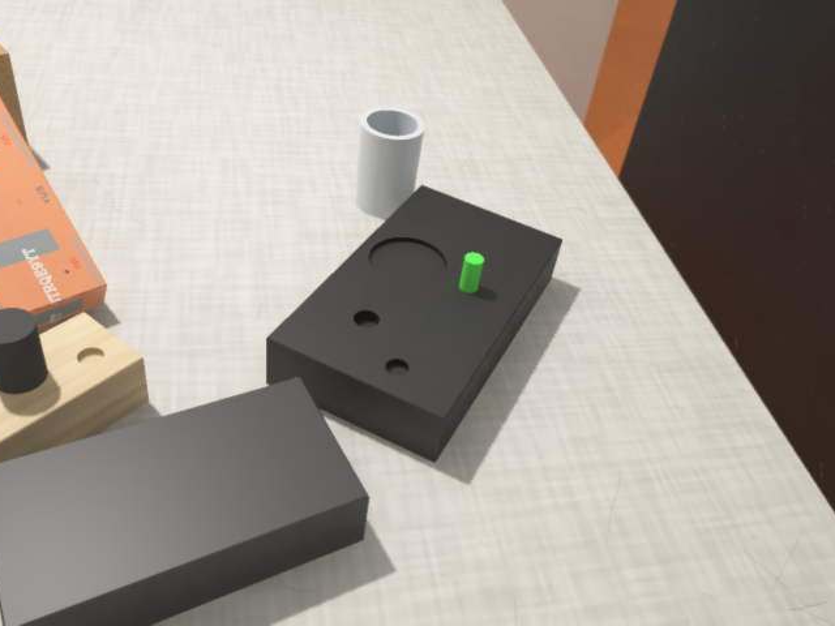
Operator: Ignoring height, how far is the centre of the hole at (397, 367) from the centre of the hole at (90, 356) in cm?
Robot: Roughly 13 cm
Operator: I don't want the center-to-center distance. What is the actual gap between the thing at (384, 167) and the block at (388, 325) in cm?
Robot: Roughly 1 cm
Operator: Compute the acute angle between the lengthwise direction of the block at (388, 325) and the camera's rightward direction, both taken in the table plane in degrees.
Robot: Roughly 63°
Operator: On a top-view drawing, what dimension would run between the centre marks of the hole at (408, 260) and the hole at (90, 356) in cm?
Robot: Roughly 16 cm
